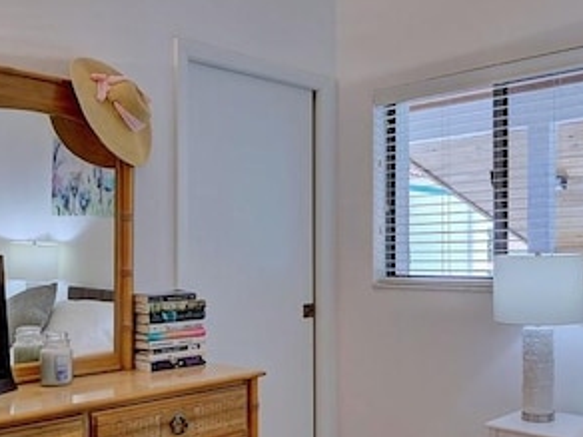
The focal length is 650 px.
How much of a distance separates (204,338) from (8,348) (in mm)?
676

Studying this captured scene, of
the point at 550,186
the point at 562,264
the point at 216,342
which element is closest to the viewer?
the point at 562,264

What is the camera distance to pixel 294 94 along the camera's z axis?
3411mm

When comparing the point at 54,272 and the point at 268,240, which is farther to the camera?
the point at 268,240

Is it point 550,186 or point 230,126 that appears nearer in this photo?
point 550,186

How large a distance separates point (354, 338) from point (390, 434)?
0.52 m

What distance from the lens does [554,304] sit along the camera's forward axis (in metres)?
2.19

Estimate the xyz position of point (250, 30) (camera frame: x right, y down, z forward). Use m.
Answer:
(-0.17, -0.88, 3.22)

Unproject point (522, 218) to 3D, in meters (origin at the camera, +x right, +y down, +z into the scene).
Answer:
(1.00, 0.00, 2.69)

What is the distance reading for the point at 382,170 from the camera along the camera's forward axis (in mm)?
3282

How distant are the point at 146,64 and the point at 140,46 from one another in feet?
0.24

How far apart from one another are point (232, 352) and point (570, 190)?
170 cm

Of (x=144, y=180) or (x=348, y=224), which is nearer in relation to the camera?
(x=144, y=180)

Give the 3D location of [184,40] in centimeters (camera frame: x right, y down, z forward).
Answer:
(-44, -76, 298)

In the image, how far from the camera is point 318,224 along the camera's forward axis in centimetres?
342

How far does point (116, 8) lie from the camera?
9.26ft

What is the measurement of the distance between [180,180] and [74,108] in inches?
20.4

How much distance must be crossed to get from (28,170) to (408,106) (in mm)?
1688

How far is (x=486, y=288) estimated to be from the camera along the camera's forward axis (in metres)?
2.74

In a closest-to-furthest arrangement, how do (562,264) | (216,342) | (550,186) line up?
(562,264), (550,186), (216,342)

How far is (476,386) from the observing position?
109 inches

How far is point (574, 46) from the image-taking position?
8.19 feet

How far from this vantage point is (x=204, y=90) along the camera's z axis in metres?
3.09
